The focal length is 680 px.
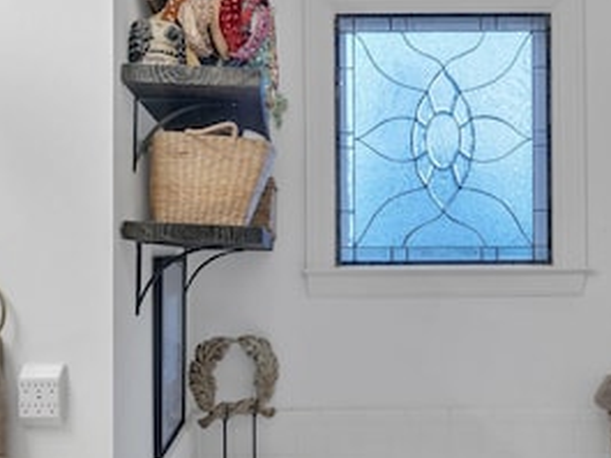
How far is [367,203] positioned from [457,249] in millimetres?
329

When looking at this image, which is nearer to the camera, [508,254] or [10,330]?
[10,330]

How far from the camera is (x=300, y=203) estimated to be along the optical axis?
7.07ft

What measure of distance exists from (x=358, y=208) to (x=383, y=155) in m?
0.19

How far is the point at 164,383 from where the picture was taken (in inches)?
64.8

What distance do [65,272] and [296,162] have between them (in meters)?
1.06

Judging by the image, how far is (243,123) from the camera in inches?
62.0

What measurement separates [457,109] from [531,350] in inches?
32.3

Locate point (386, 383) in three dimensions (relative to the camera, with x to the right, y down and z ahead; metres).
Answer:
(0.26, 0.50, 2.13)

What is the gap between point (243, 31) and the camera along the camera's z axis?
1.30m

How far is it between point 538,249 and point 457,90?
583 millimetres

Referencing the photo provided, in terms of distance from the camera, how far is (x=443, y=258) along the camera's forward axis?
2.19 metres

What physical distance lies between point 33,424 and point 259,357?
0.93m

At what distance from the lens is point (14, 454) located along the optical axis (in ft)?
3.95

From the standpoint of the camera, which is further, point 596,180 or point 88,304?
point 596,180

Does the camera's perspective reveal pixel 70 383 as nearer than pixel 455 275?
Yes

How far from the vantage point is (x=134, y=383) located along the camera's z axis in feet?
4.54

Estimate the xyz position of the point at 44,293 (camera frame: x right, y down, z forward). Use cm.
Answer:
(-47, 12, 123)

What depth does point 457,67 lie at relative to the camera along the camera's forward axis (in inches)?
88.4

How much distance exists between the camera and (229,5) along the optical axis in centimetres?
129

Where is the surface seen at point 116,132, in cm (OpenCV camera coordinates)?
(-35, -17, 126)
